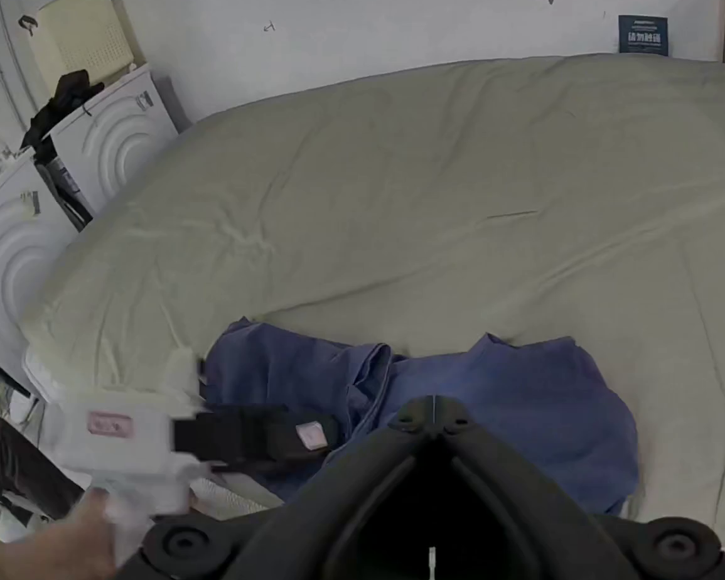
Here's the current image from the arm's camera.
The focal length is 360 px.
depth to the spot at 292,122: 0.885m
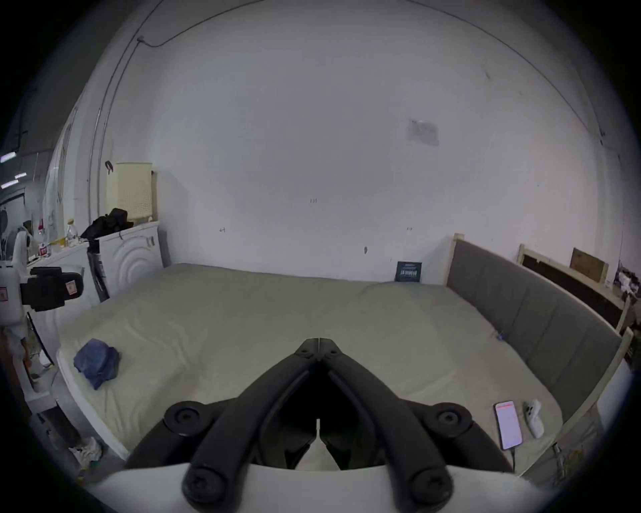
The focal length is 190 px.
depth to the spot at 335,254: 1.190m
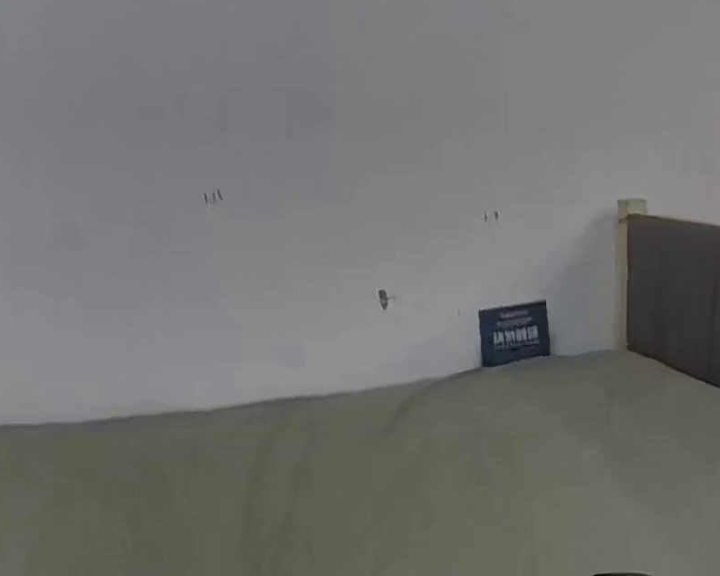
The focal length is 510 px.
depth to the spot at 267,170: 1.079m
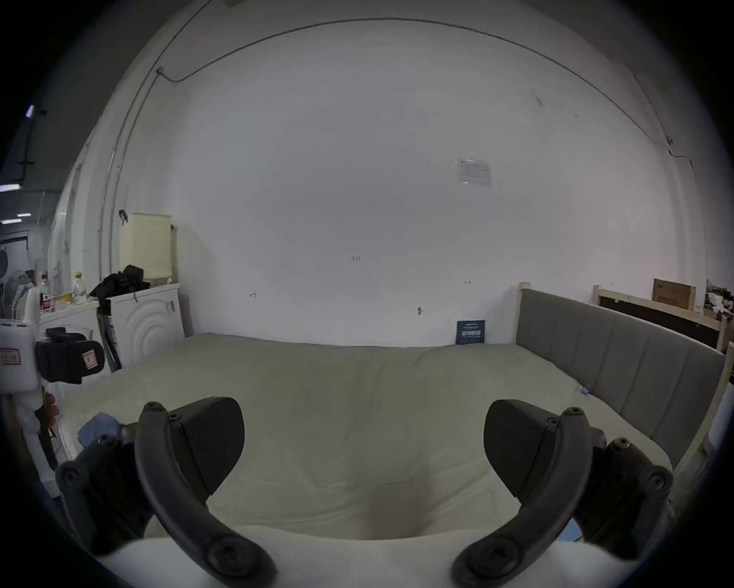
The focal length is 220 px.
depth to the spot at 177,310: 1.108m
